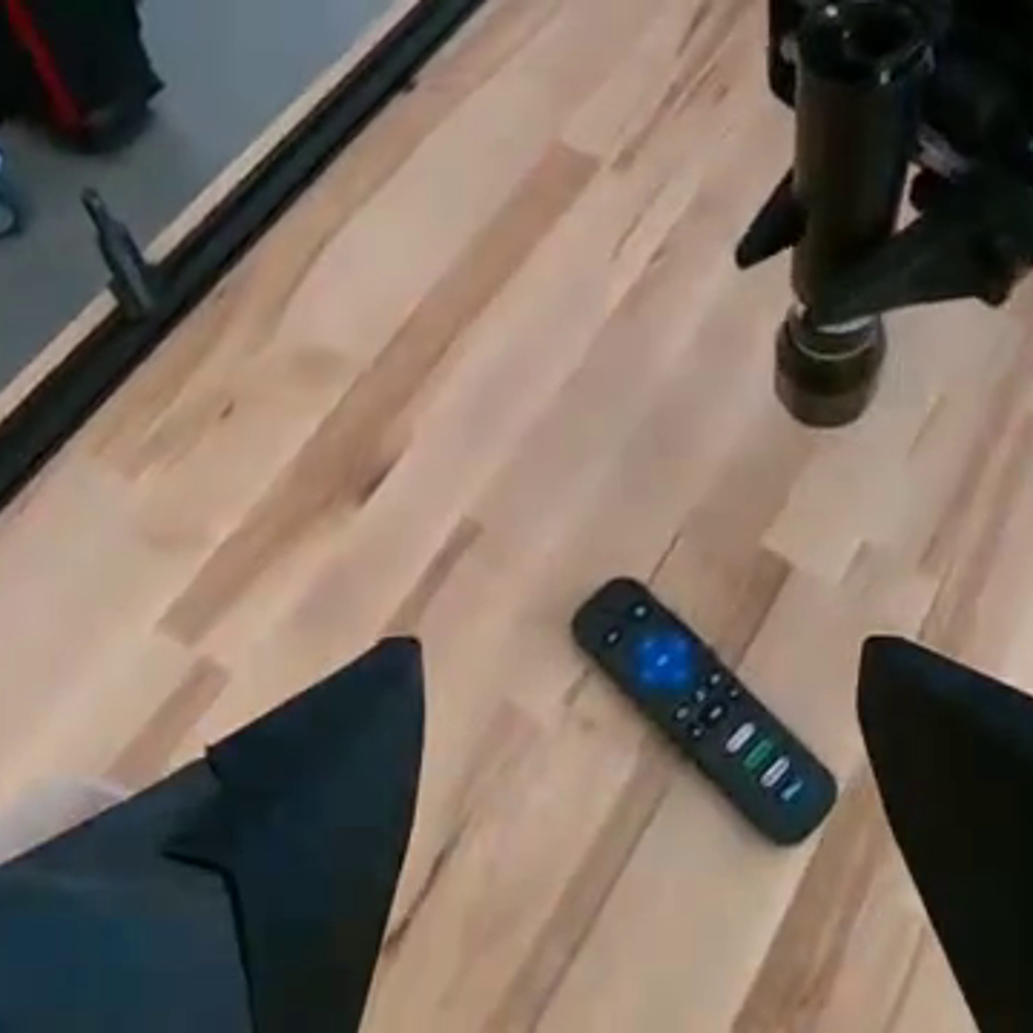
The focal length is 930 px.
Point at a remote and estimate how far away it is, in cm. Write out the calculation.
Location: (652, 655)
Endpoints: (593, 596), (816, 824)
Size in the image = √((816 − 593)² + (824 − 596)²) = 319 px
True size ≈ 14.2 cm
Depth = focal length × true size / size in the image = 930 × 14.2 / 319 = 41.4 cm
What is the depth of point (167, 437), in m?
0.46
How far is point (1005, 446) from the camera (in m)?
0.50
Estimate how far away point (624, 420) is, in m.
0.49
